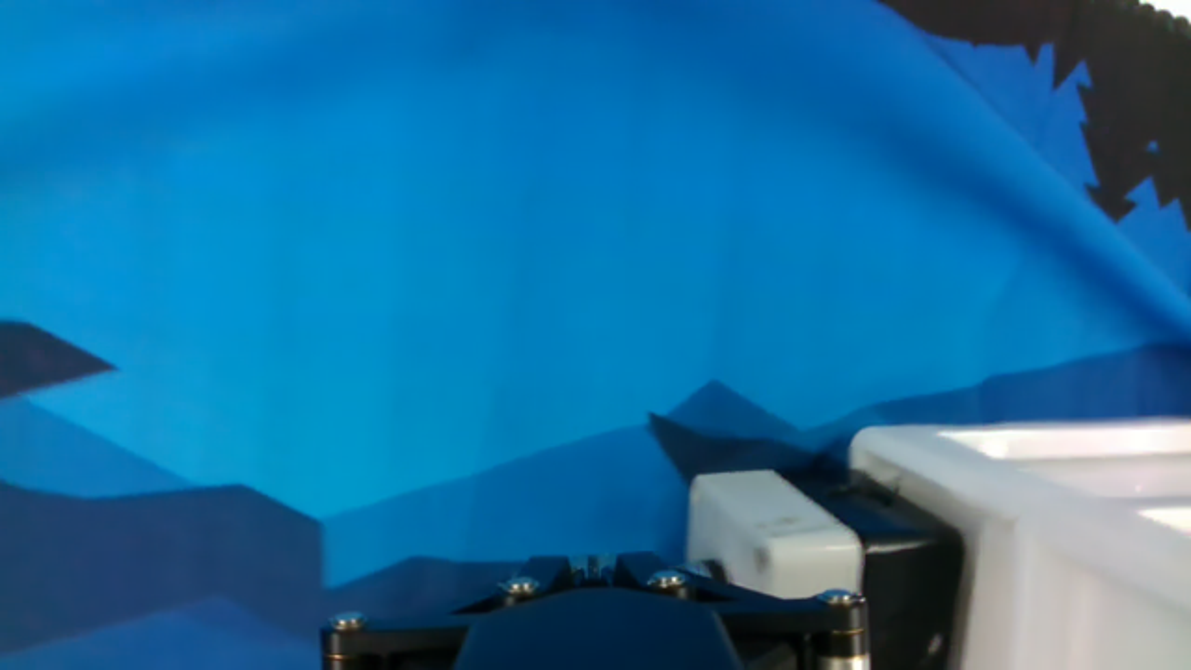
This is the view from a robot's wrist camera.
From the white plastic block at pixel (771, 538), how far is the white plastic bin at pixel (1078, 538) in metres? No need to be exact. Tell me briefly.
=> Close to 0.08 metres.
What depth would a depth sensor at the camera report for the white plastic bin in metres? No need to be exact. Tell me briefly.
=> Depth: 0.23 metres.
